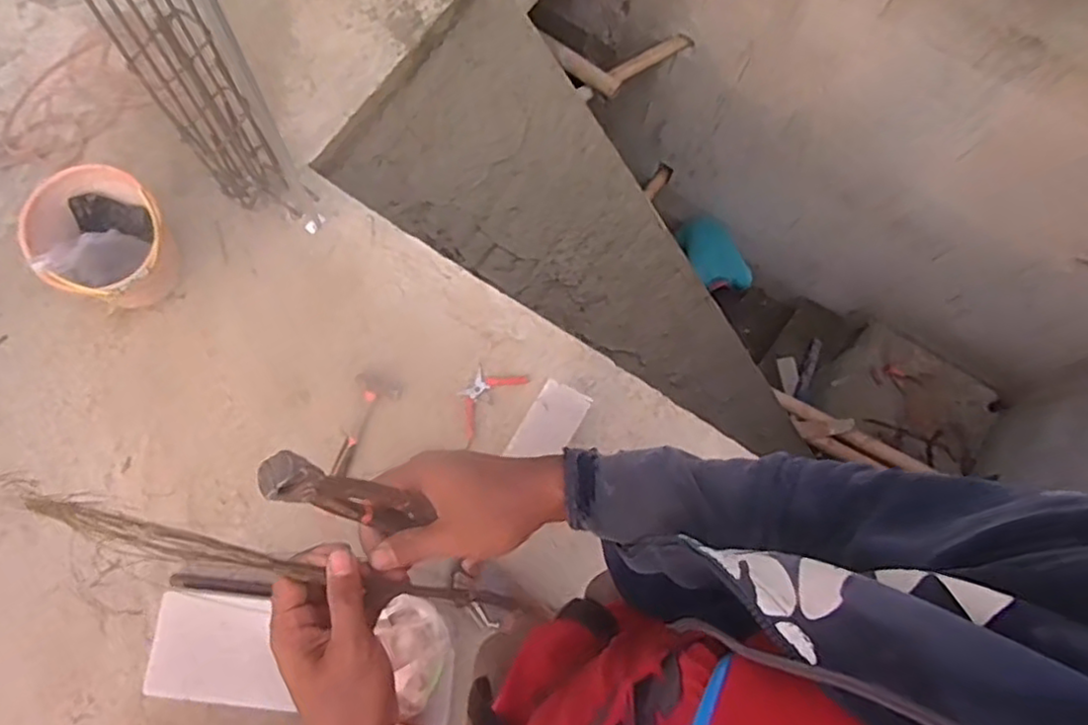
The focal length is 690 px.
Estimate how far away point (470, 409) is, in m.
1.615
